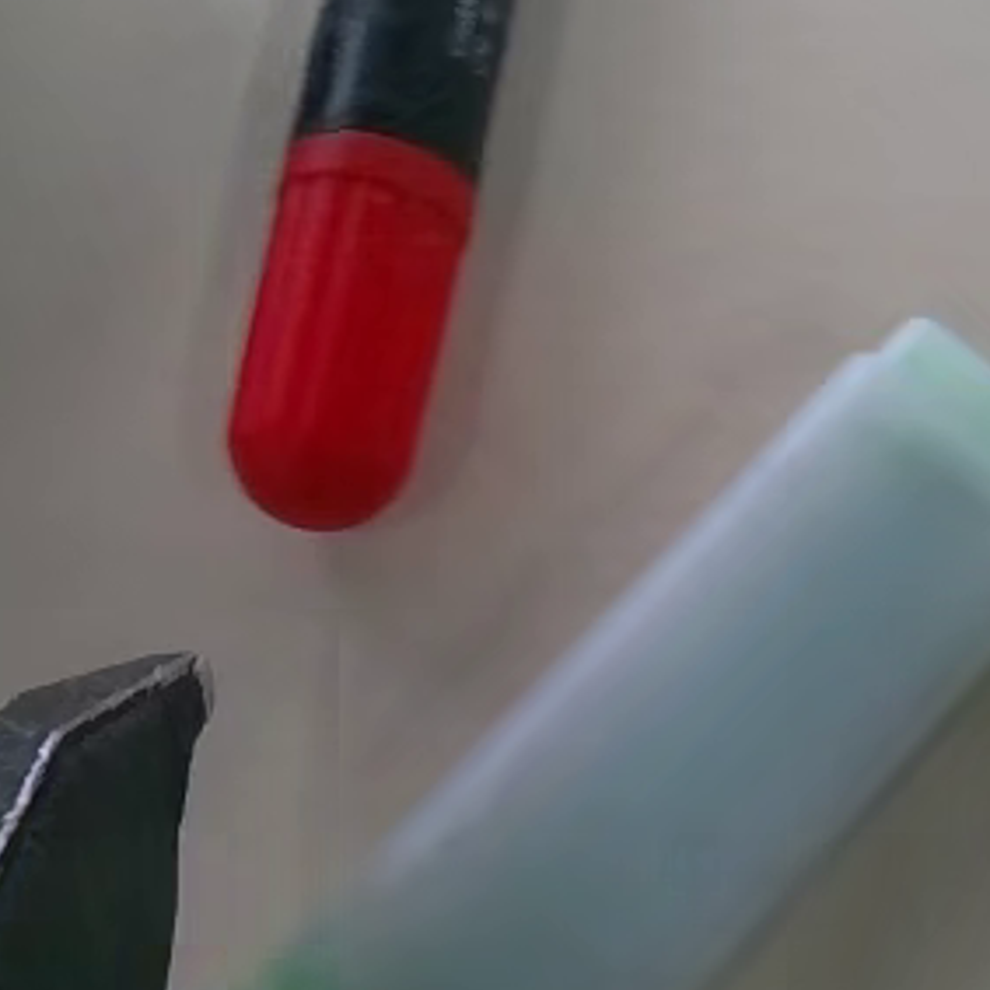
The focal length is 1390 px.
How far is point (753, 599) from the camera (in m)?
0.112
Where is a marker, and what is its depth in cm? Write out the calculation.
Pixel: (404, 64)
Endpoints: (305, 94), (483, 131)
Apparent size = √((483 − 305)² + (131 − 94)²) = 182 px
Real size ≈ 1.6 cm
Distance = focal length × real size / apparent size = 1390 × 1.6 / 182 = 12.2 cm
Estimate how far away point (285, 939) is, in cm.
11.3
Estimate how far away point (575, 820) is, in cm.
11.0
